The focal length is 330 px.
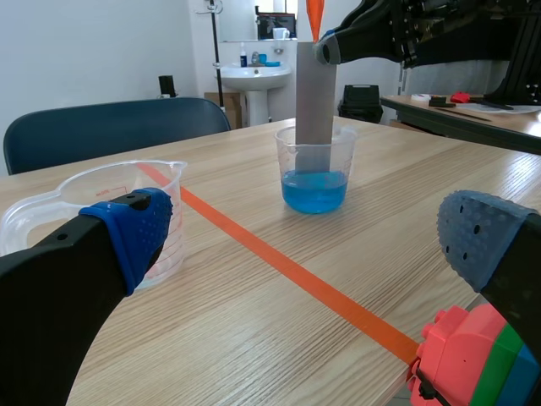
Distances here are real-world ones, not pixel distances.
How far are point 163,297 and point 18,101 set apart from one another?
1.989m

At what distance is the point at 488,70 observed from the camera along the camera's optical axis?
1.257 metres

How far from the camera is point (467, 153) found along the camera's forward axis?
0.591 meters

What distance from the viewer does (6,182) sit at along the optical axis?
1.638ft

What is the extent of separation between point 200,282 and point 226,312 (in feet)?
0.147

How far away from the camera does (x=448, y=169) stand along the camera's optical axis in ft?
1.711

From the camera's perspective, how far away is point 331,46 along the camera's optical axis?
32.5cm

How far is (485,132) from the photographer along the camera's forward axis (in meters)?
0.703

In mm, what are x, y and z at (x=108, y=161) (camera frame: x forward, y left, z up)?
(579, 289, 84)

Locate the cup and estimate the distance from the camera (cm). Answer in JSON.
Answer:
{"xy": [314, 169], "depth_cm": 35.4}

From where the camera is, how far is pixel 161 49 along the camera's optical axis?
2.325 metres

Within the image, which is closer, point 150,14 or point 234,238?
point 234,238

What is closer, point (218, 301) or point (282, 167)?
point (218, 301)

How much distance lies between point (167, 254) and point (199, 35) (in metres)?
2.707

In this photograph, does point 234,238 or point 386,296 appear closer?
point 386,296

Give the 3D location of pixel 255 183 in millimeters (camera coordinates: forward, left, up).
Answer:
(479, 25, 36)

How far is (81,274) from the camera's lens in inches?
2.89

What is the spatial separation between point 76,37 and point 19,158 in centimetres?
168.7

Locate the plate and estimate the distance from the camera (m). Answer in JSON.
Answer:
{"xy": [314, 105], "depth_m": 0.361}
